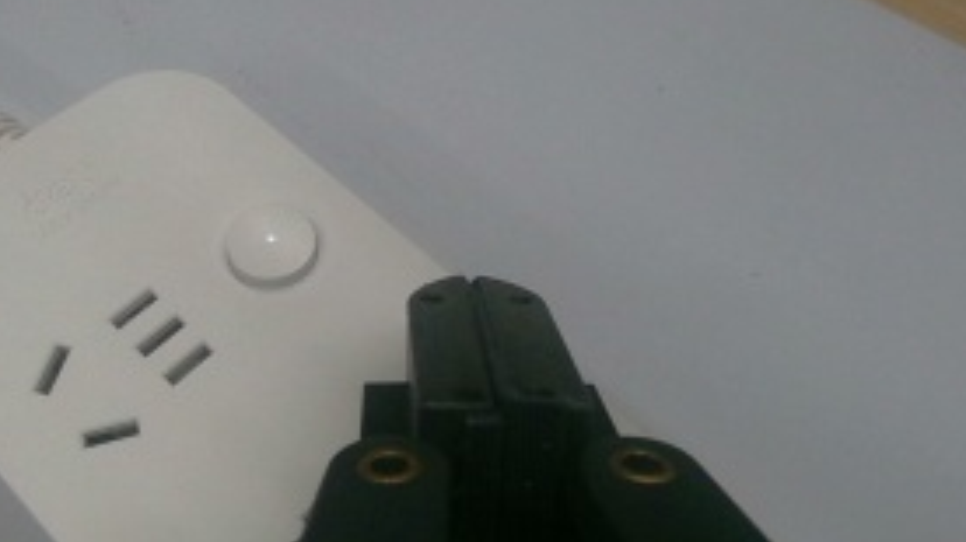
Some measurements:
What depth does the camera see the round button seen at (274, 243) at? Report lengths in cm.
11.9 cm.
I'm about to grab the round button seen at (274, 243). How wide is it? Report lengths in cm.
1.4 cm.
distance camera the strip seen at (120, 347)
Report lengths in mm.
111 mm.
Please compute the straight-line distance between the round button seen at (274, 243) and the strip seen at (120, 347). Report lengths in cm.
2.8 cm.
